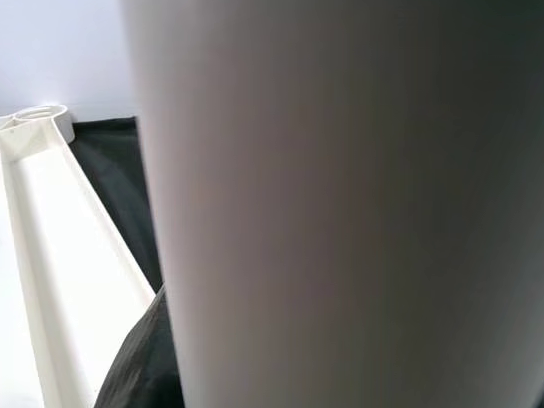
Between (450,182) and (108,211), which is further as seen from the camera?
(108,211)

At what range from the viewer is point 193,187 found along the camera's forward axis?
0.048m

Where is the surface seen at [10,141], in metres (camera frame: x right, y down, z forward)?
(-0.250, -0.060, 0.386)

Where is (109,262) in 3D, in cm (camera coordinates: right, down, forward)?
(-8.9, 3.2, 22.0)

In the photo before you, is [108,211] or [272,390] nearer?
[272,390]

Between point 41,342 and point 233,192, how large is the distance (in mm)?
175

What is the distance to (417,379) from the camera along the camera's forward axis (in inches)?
1.94

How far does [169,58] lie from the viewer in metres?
0.045

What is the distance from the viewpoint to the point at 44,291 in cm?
20.8

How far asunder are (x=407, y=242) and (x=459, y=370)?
0.020m

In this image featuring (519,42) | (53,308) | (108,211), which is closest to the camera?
(519,42)

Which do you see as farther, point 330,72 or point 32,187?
point 32,187

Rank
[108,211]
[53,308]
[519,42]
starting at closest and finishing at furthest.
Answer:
[519,42], [53,308], [108,211]

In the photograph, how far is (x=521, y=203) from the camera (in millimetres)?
41

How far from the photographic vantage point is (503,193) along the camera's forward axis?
4.1 centimetres

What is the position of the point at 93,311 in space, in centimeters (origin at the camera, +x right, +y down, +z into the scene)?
(-8.5, 5.1, 19.1)

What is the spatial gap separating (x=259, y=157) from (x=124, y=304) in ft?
0.572

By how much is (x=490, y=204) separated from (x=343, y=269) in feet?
0.053

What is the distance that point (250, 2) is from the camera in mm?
37

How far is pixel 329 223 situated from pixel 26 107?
0.558m

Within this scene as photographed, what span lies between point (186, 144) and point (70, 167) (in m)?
0.331

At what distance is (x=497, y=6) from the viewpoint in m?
0.035

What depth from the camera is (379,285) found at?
1.76 inches
